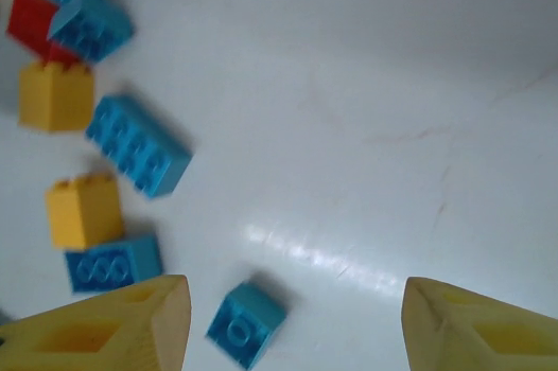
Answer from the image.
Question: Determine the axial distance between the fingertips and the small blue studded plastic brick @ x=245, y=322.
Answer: 8.6cm forward.

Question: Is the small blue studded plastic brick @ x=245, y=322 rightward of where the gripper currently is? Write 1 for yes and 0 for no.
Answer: 0

